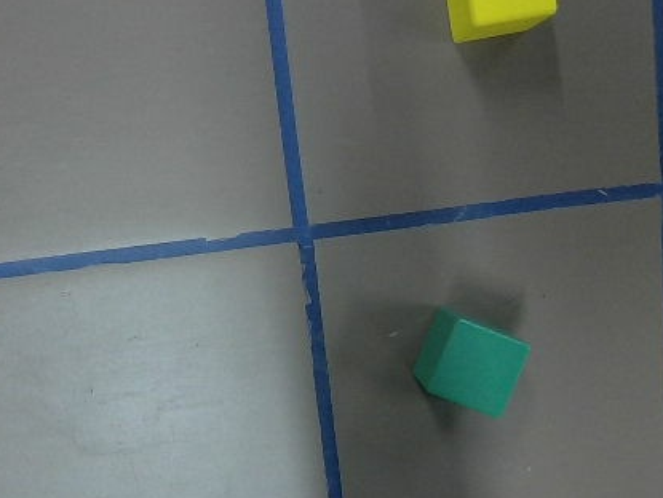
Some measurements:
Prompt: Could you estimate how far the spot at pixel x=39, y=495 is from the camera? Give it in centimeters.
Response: 48 centimeters, roughly.

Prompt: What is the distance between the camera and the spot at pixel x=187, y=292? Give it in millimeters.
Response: The camera is 474 millimeters from the spot at pixel x=187, y=292.

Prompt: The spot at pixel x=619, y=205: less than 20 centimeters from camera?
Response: No.

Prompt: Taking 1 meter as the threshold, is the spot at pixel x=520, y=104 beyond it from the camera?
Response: No.

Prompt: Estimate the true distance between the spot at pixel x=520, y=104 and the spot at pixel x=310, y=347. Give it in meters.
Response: 0.20 meters

